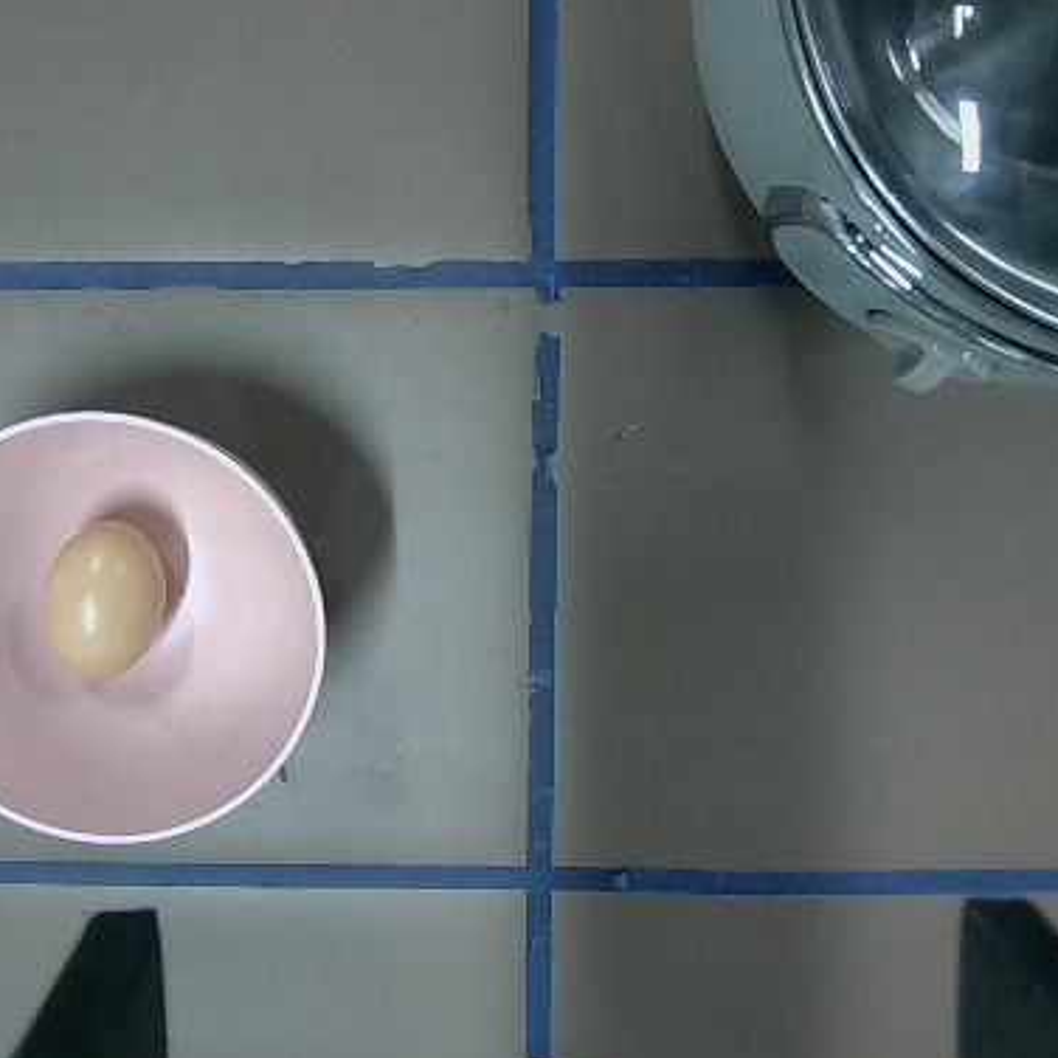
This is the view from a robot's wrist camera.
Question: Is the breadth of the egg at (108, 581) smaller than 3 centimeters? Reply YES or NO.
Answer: NO.

